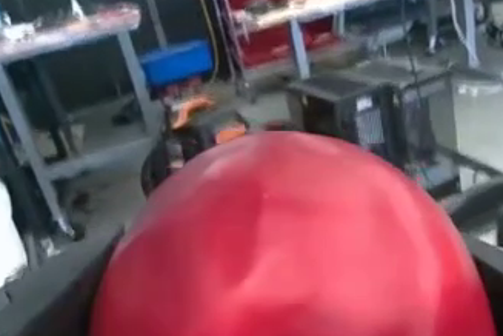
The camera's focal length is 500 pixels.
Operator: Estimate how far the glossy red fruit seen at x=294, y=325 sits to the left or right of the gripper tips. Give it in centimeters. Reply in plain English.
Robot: My estimate is 0.4 cm to the left.
